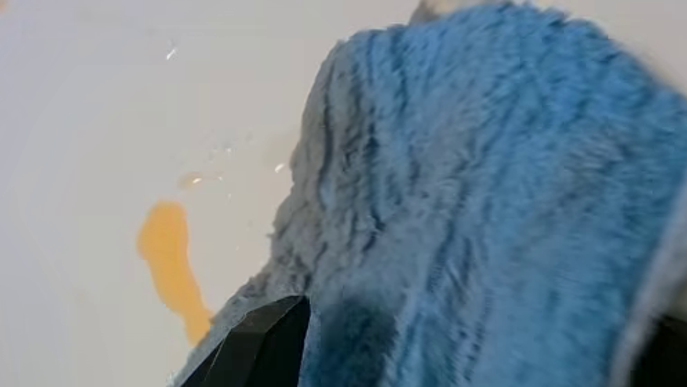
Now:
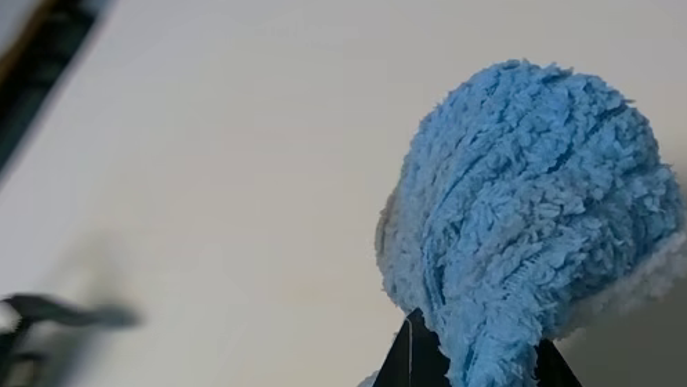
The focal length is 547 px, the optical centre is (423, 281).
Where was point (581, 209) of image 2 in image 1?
moved
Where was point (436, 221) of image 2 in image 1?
moved
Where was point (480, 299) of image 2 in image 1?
moved
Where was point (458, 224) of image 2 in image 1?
moved
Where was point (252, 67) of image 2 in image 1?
out of view
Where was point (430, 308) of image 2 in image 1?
moved
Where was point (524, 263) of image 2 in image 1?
moved
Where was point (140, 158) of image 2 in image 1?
out of view
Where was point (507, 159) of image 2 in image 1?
moved
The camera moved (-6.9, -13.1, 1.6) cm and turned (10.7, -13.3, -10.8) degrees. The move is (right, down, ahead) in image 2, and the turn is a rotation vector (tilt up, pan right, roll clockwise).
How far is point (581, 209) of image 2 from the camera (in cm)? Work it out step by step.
Match in image 1: it moved, so can't triangulate
Depth by eye ≈ 8.9 cm
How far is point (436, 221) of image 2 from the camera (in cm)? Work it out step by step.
Match in image 1: it moved, so can't triangulate
Depth by eye ≈ 10.1 cm
